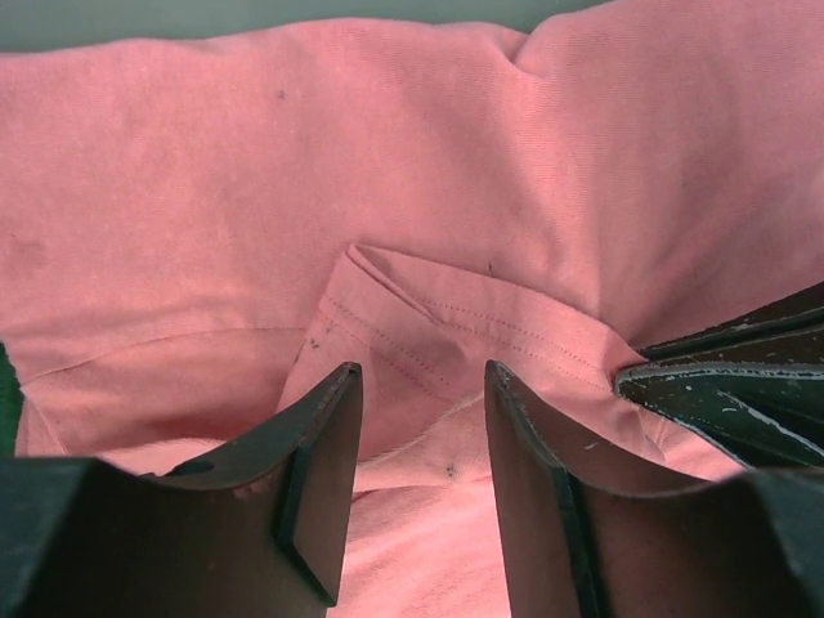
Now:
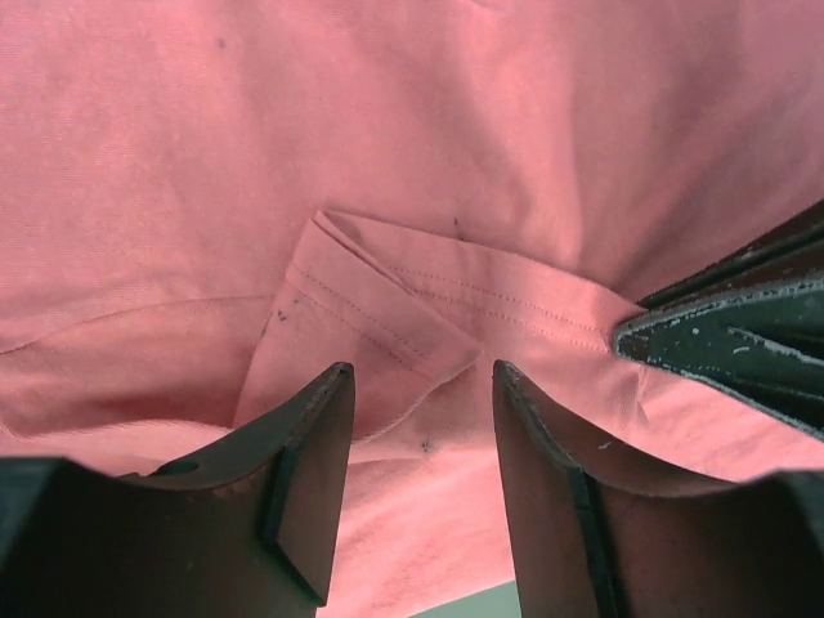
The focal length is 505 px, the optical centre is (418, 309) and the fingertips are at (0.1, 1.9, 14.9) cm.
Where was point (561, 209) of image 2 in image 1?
[591, 260]
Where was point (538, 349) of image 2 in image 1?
[554, 383]
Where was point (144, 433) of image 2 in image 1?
[181, 451]
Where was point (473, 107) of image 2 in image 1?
[512, 162]
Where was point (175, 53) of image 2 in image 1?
[239, 102]
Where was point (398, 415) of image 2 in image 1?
[418, 434]
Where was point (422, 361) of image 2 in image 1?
[445, 388]
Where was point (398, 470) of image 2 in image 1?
[423, 500]
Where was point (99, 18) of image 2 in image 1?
[174, 70]
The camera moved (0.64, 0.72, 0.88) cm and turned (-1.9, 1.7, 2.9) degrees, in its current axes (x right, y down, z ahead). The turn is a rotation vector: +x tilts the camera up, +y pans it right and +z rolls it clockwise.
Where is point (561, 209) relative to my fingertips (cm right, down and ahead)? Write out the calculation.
Match in image 1: (591, 260)
Lens distortion: small
Without the rotation = (591, 260) rotated by (1.9, -1.7, -2.9) degrees = (572, 235)
Parallax in y = 235 − 209 = 26 px
Pixels from centre = 235 − 309 = -74 px
Depth = (focal length × move down − pixels from centre × move ahead) / parallax = (505 × 0.72 − (-74) × 0.88) / 26 = (363.6 − (-65.12)) / 26 = 428.72 / 26 = 16.5 cm
Right of the camera = (x − centre x) × depth / focal length = (561 − 418) × 16.5 / 505 = 4.7 cm
Down from the camera = (y − centre y) × depth / focal length = (209 − 309) × 16.5 / 505 = -3.3 cm
Offset = (right, down, depth) − fingertips = (4.7, -3.3, 16.5) − (0.1, 1.9, 14.9) = (4.6, -5.2, 1.6) cm
Between the fingers? no
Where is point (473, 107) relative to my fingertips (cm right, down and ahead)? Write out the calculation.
Match in image 1: (512, 162)
Lens distortion: small
Without the rotation = (512, 162) rotated by (1.9, -1.7, -2.9) degrees = (489, 140)
Parallax in y = 140 − 107 = 33 px
Pixels from centre = 140 − 309 = -169 px
Depth = (focal length × move down − pixels from centre × move ahead) / parallax = (505 × 0.72 − (-169) × 0.88) / 33 = (363.6 − (-148.72)) / 33 = 512.32 / 33 = 15.5 cm
Right of the camera = (x − centre x) × depth / focal length = (473 − 418) × 15.5 / 505 = 1.7 cm
Down from the camera = (y − centre y) × depth / focal length = (107 − 309) × 15.5 / 505 = -6.2 cm
Offset = (right, down, depth) − fingertips = (1.7, -6.2, 15.5) − (0.1, 1.9, 14.9) = (1.6, -8.1, 0.6) cm
Between the fingers? no
